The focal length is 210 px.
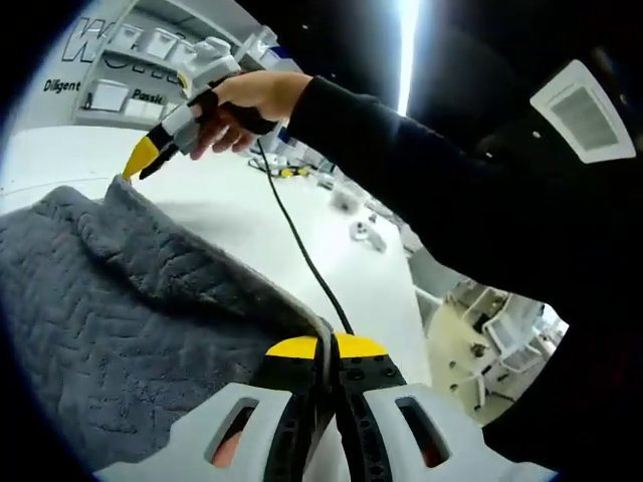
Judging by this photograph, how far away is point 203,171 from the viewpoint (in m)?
0.492

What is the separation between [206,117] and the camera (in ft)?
0.588

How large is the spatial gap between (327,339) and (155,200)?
320mm

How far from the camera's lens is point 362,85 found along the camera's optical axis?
3284mm

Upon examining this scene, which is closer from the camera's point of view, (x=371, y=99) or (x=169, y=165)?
(x=371, y=99)

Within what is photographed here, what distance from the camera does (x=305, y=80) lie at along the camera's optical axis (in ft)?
0.615

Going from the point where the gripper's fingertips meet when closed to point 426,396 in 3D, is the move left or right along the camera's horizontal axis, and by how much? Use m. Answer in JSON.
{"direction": "right", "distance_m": 0.035}

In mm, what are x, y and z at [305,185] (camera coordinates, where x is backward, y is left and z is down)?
(-1127, 105, -299)

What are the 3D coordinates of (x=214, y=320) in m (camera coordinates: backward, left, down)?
(-0.146, 0.088, 0.064)

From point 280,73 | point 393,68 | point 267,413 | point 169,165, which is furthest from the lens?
point 393,68

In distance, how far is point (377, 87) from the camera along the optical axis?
3.134m

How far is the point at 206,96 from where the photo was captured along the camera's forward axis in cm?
15.4

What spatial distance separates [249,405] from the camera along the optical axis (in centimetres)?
5.1

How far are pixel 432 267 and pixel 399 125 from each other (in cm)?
92.4

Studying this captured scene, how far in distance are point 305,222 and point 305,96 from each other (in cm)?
35.6

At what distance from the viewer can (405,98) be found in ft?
8.456

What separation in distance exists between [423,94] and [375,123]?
11.473 ft

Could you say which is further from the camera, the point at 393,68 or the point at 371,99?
the point at 393,68

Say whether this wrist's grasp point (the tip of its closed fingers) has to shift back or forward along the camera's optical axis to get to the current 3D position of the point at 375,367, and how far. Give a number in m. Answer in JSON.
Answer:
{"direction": "back", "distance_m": 0.052}

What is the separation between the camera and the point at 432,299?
0.702m

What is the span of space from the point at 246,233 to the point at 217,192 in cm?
16.8

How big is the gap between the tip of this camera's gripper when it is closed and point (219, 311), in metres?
0.084

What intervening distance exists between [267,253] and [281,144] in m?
3.938

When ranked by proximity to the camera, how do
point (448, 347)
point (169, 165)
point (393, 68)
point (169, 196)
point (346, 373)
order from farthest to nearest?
1. point (393, 68)
2. point (448, 347)
3. point (169, 165)
4. point (169, 196)
5. point (346, 373)

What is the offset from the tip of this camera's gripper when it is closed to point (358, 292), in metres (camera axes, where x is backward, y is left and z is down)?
(-0.206, -0.055, 0.032)

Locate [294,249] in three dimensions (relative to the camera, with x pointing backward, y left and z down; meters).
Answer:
(-0.358, 0.051, 0.015)

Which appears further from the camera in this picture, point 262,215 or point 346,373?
point 262,215
